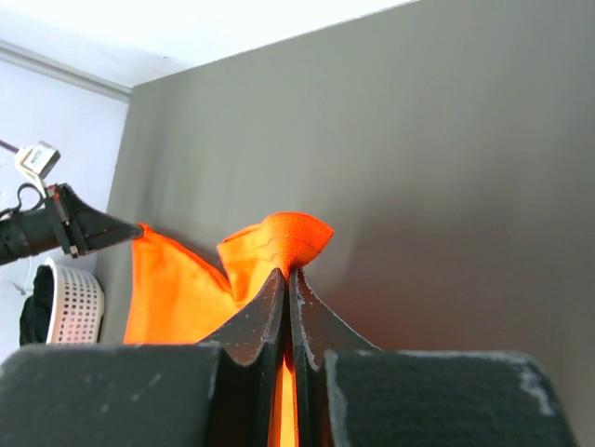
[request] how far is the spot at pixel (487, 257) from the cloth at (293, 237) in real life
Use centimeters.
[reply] Just about 11.8cm.
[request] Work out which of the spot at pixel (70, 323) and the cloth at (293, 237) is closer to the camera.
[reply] Looks like the cloth at (293, 237).
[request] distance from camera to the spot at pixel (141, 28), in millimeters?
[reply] Estimated at 447mm.
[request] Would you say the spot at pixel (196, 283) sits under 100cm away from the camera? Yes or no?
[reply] Yes
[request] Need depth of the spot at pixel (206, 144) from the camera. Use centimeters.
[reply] Close to 46.8cm.
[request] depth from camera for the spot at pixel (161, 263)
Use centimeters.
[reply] Looks like 50.6cm.
